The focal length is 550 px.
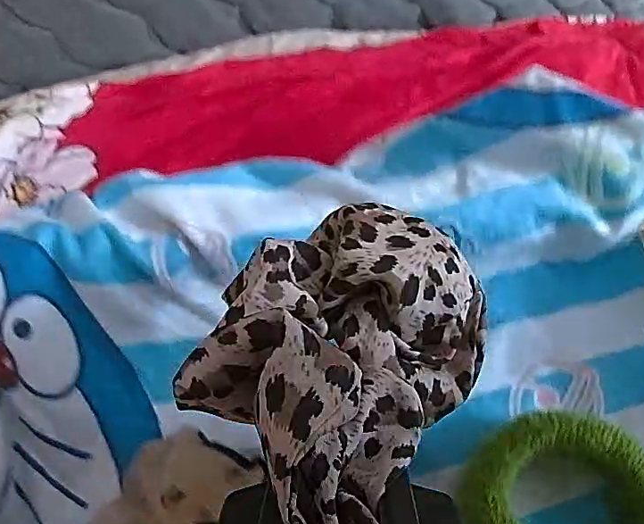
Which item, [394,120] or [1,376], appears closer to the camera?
[1,376]

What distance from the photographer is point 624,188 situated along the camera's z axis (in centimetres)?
18.1

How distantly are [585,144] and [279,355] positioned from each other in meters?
0.147

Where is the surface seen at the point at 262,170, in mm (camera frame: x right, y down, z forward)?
(-23, -35, 207)

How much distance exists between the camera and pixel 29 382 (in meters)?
0.167

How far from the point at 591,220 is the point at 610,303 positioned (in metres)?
0.037

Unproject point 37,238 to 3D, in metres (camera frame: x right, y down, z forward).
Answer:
(-0.102, -0.010, 0.180)

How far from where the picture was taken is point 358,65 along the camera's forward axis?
298mm

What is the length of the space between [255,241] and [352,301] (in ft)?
0.276

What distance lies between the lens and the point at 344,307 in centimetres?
10.9

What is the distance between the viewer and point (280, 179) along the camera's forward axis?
7.91 inches

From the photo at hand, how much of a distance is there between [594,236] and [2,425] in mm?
223

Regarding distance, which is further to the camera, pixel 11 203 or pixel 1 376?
pixel 11 203

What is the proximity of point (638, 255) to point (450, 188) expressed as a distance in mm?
86

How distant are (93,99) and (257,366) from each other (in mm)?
253

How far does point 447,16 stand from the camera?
0.393 metres

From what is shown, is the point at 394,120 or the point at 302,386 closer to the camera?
the point at 302,386

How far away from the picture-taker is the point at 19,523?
0.147 m

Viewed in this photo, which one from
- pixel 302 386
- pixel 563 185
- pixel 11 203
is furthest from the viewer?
pixel 11 203

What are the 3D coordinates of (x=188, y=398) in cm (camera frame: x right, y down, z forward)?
(-2.7, 2.7, 10.5)

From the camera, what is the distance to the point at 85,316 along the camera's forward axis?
18.1 cm

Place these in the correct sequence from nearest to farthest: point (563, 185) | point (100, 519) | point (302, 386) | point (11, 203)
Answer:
point (302, 386)
point (100, 519)
point (563, 185)
point (11, 203)

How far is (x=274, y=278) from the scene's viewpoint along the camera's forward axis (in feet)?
0.350
